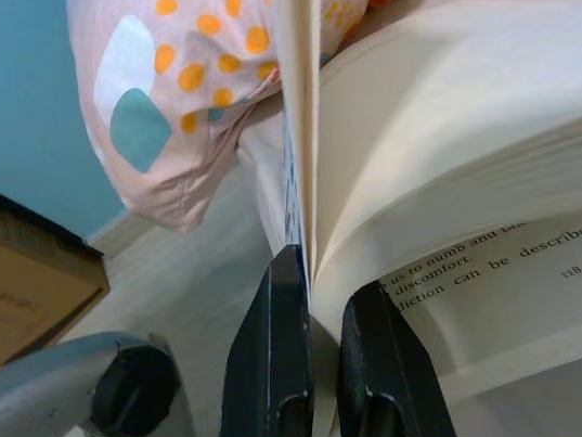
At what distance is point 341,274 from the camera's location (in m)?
0.076

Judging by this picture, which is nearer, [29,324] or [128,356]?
[128,356]

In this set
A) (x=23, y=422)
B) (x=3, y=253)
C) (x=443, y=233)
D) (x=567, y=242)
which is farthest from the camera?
(x=3, y=253)

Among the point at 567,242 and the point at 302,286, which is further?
the point at 567,242

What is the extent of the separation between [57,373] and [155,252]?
21.75 inches

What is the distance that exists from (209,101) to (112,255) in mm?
792

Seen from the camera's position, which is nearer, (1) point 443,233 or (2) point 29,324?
(1) point 443,233

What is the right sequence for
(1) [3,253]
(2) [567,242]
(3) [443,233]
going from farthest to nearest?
(1) [3,253]
(2) [567,242]
(3) [443,233]

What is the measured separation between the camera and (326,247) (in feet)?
0.250

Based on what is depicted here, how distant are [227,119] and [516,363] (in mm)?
222

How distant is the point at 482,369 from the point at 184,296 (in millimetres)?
759

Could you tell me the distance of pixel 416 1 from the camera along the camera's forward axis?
27.2cm

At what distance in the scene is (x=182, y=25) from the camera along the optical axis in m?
0.244

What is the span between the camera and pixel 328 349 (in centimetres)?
7.9

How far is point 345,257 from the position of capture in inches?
2.94

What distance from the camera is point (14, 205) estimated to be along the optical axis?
0.817m

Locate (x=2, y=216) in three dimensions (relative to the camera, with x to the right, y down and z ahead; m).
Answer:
(-0.528, -0.004, 0.796)

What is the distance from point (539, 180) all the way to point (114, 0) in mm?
263

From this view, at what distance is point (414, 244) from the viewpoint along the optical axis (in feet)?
0.251

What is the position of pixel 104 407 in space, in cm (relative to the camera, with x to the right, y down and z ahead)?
(-16.8, 17.0, 40.0)

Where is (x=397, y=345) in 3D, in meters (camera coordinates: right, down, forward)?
(0.017, 0.020, 0.072)

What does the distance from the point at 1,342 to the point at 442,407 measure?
100.2cm

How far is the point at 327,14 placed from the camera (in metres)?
0.248
